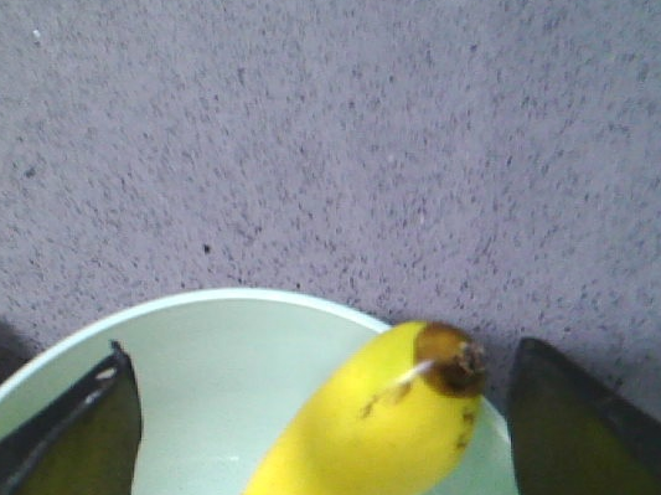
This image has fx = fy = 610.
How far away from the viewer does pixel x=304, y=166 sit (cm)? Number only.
32.8
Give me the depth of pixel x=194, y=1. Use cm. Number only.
40.6
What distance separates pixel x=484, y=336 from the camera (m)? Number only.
0.272
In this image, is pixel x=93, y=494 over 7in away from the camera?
No.
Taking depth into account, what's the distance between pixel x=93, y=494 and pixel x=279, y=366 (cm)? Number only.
13.0
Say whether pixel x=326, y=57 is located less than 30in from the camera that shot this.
Yes.
